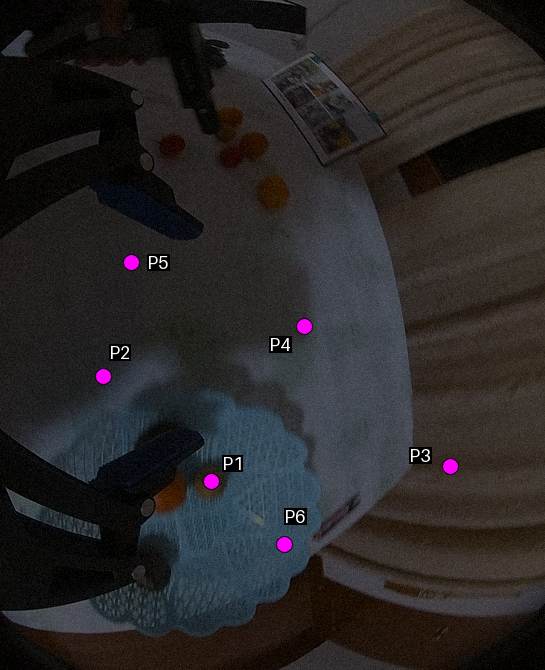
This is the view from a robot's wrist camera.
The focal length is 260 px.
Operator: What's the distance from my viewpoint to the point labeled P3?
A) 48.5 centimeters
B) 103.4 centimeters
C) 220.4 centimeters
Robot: A
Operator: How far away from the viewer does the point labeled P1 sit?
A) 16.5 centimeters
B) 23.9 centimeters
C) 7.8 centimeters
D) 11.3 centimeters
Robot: A
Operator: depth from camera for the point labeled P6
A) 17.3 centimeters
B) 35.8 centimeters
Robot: A
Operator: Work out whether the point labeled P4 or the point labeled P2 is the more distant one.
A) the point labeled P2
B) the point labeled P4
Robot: B
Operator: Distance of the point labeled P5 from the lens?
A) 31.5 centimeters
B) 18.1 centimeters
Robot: B
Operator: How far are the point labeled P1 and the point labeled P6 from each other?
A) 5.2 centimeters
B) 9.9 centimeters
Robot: B
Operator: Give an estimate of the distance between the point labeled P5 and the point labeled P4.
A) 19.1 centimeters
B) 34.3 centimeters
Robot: A
